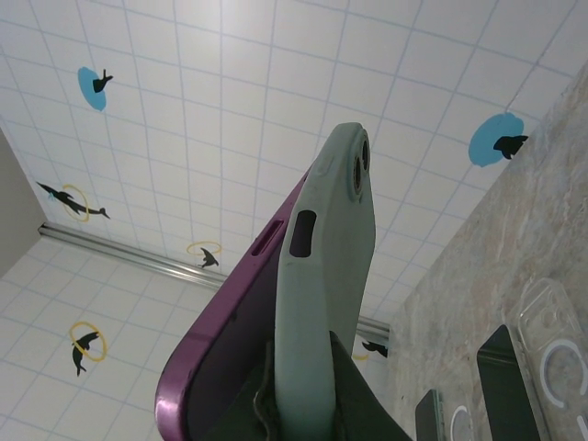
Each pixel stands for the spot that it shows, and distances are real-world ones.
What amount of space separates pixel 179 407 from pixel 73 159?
84.8 cm

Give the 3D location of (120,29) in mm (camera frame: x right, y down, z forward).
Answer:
(-264, -285, 531)

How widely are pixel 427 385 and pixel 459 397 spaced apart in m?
0.108

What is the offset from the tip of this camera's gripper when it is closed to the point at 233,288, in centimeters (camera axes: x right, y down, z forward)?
(-1.9, -1.7, 0.1)

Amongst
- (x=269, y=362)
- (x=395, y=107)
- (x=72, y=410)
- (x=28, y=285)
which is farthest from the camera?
(x=28, y=285)

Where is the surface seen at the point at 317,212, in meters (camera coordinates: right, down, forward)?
(0.006, -0.002, 0.104)

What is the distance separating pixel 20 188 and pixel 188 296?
1.565ft

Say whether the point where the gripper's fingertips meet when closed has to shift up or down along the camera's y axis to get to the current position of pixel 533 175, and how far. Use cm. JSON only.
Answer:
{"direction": "up", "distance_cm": 9.0}

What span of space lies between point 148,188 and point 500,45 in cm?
67.7

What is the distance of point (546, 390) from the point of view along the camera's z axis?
0.313 meters

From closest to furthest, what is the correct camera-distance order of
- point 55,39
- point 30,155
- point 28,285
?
1. point 55,39
2. point 30,155
3. point 28,285

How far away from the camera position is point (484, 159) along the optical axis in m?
0.534

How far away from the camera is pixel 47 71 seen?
61.8 cm

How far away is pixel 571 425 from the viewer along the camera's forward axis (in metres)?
0.280

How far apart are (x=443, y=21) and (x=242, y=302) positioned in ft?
1.508

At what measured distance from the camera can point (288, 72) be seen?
51.5 centimetres

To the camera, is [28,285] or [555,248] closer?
[555,248]

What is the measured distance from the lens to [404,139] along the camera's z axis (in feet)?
1.785

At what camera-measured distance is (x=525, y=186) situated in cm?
44.6

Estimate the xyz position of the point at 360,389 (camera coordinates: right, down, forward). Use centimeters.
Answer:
(1.1, 3.0, 6.4)

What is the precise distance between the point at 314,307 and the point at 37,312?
0.989 meters

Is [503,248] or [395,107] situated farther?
[395,107]

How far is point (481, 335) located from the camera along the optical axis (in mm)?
446

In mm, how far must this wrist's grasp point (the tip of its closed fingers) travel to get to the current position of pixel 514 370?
352

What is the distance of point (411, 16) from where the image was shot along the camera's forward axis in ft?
1.405

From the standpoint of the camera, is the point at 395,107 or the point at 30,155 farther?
the point at 30,155

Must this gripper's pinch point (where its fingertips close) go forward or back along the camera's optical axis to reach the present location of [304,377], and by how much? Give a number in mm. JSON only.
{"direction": "back", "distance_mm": 31}
